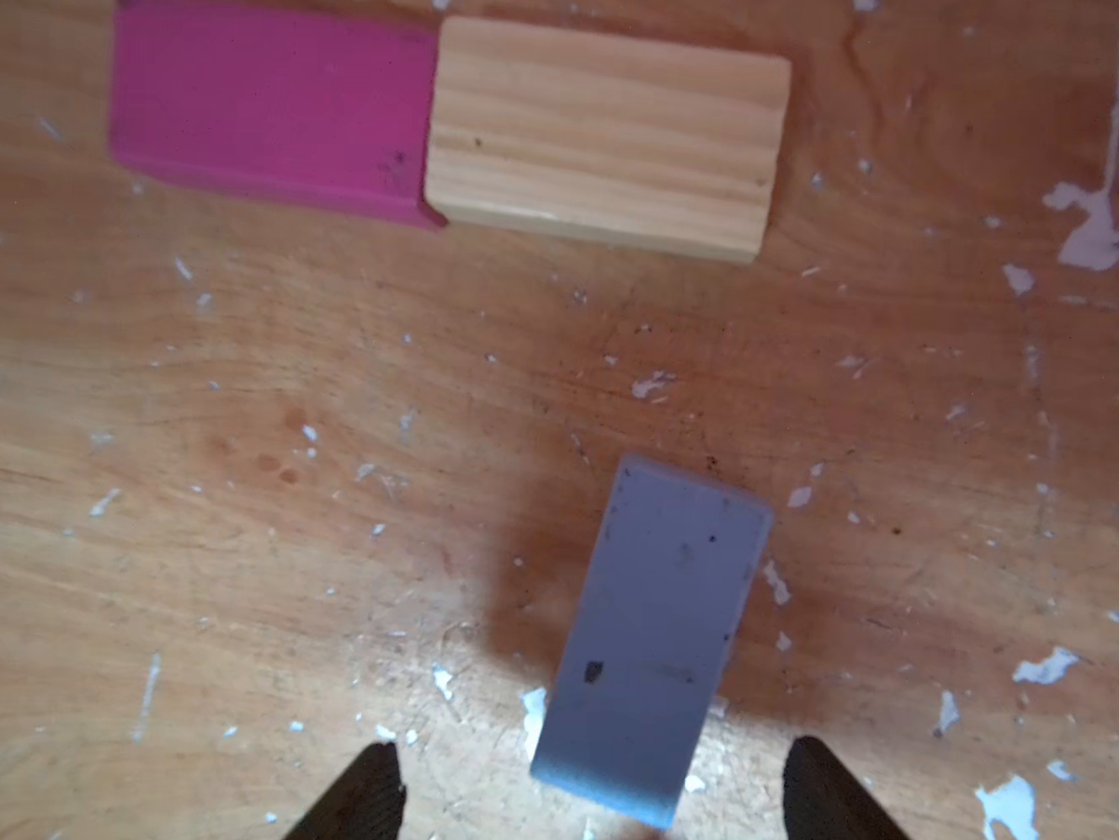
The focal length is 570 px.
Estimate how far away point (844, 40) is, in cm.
10.7
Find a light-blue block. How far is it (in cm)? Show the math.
Location: (684, 532)
Edge pixels: (596, 800), (700, 478)
Size in pixels = √((700 - 596)² + (800 - 478)²) = 338 px
Physical size ≈ 6.0 cm
Depth = focal length × physical size / size in pixels = 570 × 6.0 / 338 = 10.1 cm
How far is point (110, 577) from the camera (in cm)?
13.0
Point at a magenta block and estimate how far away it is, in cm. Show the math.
Location: (279, 104)
Edge pixels: (112, 84), (428, 128)
Size in pixels = √((428 - 112)² + (128 - 84)²) = 319 px
Physical size ≈ 6.1 cm
Depth = focal length × physical size / size in pixels = 570 × 6.1 / 319 = 10.9 cm
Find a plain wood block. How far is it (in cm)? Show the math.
Location: (594, 136)
Edge pixels: (432, 117), (776, 161)
Size in pixels = √((776 - 432)² + (161 - 117)²) = 347 px
Physical size ≈ 6.0 cm
Depth = focal length × physical size / size in pixels = 570 × 6.0 / 347 = 9.9 cm
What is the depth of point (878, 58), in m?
0.11
